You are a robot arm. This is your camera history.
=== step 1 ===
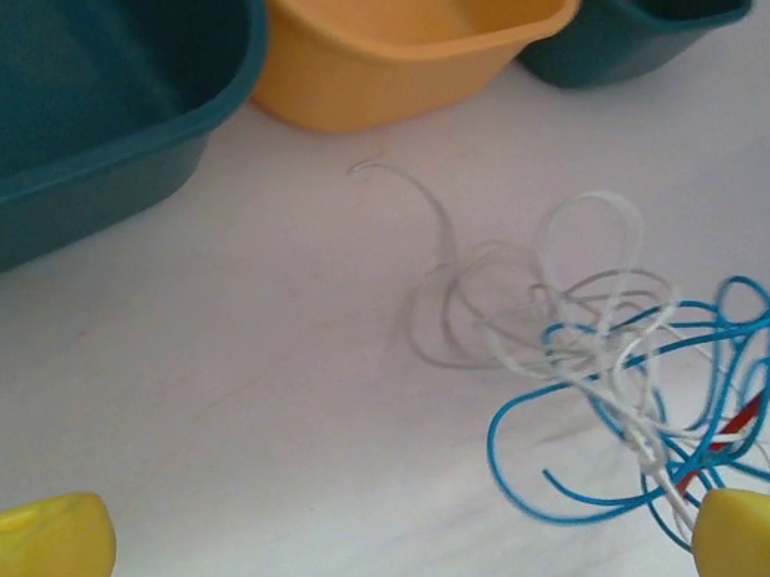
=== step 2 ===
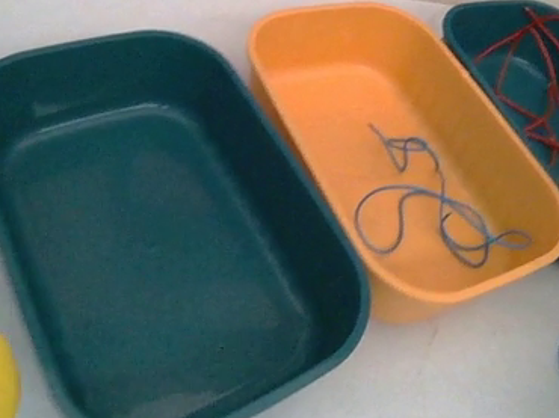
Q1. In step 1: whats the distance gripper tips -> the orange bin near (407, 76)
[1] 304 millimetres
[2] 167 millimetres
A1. 2

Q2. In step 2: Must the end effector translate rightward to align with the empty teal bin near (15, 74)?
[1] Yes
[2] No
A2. 2

